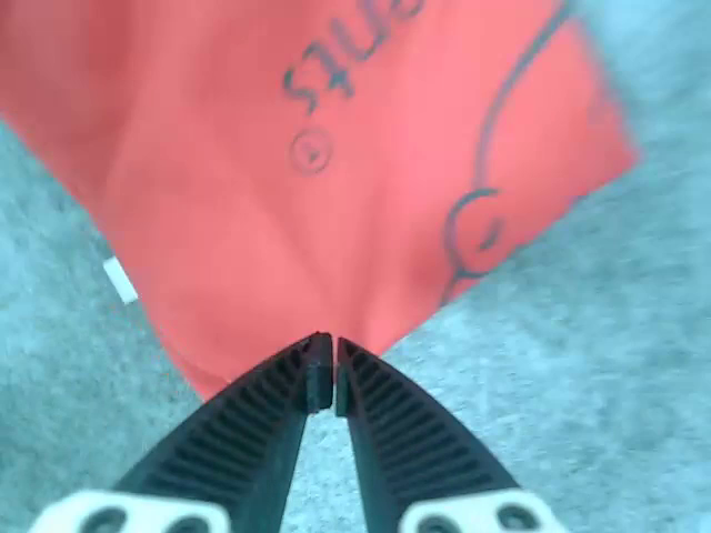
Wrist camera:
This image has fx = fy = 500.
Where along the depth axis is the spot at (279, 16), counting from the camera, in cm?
13.8

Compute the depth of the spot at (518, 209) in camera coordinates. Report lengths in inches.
6.4

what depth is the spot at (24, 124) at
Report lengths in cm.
15.1

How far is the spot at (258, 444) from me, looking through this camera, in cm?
8.9

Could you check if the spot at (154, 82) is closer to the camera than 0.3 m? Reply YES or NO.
YES

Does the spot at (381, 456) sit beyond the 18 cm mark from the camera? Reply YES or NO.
NO

